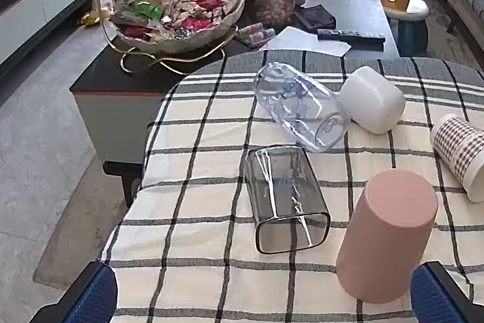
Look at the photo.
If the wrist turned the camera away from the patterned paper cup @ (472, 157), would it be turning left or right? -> left
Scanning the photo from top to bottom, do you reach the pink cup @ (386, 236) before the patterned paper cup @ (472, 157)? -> no
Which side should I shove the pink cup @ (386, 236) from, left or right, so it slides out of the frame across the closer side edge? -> left
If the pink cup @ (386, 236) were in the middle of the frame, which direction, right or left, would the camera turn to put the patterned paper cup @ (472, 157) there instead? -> right
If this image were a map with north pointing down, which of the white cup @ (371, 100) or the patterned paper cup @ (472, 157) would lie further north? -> the patterned paper cup
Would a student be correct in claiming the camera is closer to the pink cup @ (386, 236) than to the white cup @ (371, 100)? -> yes
